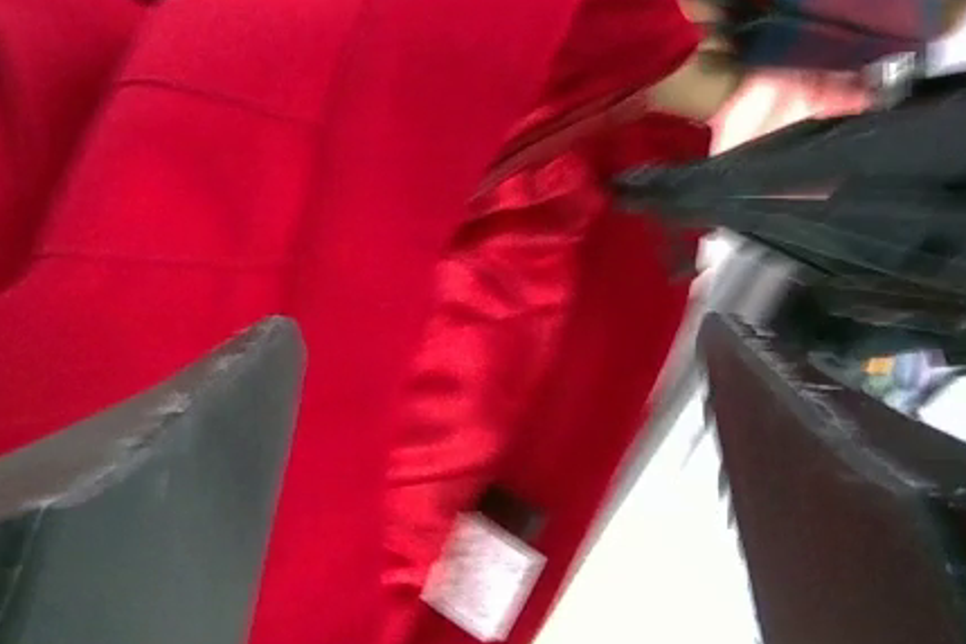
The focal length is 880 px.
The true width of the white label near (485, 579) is 3.2 centimeters.
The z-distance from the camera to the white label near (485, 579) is 29.1 centimeters.
